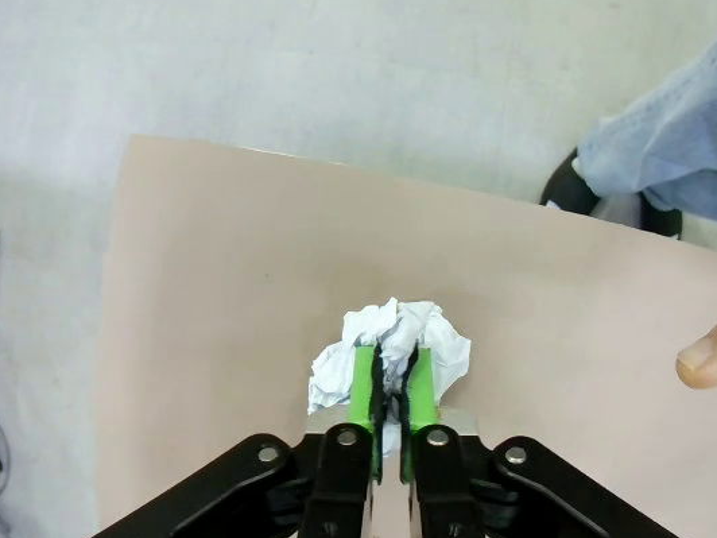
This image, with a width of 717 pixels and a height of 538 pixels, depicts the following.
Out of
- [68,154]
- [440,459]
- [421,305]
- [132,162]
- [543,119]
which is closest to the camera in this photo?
[440,459]

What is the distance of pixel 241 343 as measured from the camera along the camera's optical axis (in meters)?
0.185

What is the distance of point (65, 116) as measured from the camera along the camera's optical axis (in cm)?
108.6

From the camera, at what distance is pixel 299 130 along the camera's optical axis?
3.413 ft

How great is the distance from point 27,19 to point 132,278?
1464mm

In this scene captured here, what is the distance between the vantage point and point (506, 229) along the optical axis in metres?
0.175

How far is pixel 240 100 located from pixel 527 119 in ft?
2.109

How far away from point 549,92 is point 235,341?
1023 millimetres

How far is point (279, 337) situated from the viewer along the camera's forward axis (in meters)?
0.184

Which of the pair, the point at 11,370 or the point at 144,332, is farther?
the point at 11,370

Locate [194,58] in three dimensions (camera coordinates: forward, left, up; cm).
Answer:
(104.8, 39.1, 49.7)

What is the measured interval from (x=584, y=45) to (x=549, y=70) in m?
0.120

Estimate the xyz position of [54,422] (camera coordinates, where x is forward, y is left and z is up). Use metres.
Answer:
(1.153, 0.858, -0.437)

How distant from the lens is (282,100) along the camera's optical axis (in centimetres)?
103.9

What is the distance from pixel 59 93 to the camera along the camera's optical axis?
108.4 centimetres

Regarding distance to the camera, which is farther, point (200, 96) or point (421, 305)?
point (200, 96)

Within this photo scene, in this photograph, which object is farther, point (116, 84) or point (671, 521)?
point (116, 84)

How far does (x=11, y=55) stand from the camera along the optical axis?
1091 millimetres

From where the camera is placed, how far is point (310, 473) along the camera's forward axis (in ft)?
0.333

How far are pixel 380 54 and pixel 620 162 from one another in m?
0.579

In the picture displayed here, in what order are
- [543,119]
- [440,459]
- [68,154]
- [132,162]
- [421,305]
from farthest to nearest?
[68,154] > [543,119] > [132,162] > [421,305] > [440,459]

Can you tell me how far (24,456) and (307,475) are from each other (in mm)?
1565

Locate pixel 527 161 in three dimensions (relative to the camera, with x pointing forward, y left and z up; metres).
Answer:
(1.004, -0.367, 0.233)
